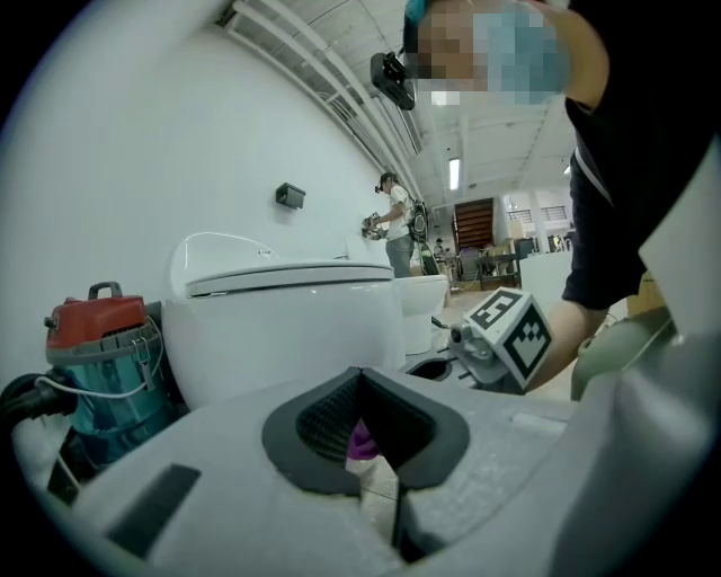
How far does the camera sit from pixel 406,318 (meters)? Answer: 0.935 m
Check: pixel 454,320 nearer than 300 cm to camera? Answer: yes
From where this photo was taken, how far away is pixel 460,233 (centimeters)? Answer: 523.4 cm
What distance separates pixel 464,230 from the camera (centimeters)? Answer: 513.2 cm
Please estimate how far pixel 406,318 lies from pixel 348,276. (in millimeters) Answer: 823 mm
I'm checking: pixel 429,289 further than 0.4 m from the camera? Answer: yes
